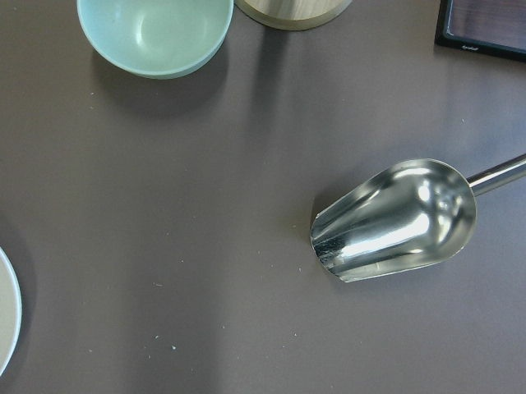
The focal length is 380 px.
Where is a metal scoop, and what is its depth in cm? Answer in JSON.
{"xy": [394, 217], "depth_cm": 36.8}
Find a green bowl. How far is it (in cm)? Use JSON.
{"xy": [154, 33], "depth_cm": 37.9}
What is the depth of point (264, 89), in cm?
38.9
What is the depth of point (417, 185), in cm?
36.2
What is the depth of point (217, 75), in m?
0.388
